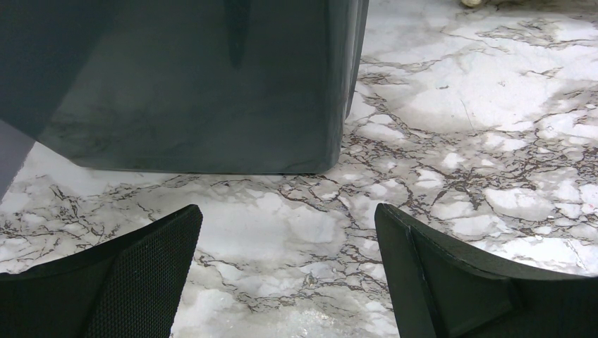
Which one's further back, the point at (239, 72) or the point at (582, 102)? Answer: point at (582, 102)
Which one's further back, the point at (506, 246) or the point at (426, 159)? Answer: point at (426, 159)
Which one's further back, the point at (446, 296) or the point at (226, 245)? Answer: point at (226, 245)
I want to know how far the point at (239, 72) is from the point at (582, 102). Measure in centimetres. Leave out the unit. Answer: 26.2
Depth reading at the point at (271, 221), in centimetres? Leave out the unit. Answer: 20.8
